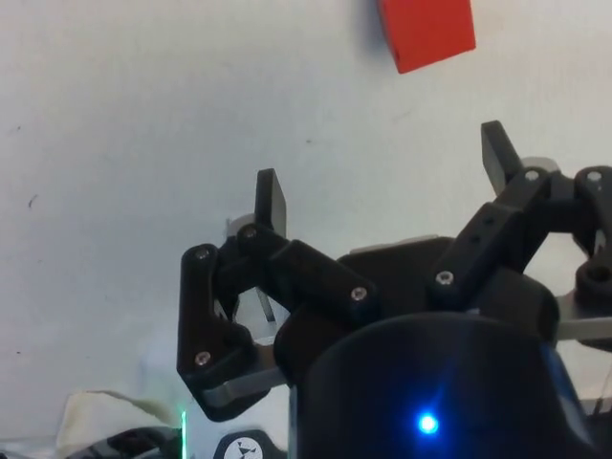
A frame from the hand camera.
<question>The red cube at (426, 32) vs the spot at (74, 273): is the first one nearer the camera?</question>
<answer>Yes.</answer>
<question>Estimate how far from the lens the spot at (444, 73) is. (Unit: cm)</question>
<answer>Roughly 42.2 cm.</answer>
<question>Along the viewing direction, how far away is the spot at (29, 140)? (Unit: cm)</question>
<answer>Roughly 42.7 cm.</answer>
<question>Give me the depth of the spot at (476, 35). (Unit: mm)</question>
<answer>Roughly 404 mm.</answer>
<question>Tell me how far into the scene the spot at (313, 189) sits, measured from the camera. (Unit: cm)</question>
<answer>Roughly 48.6 cm.</answer>
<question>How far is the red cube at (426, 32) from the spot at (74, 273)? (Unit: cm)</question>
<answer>Roughly 37.1 cm.</answer>
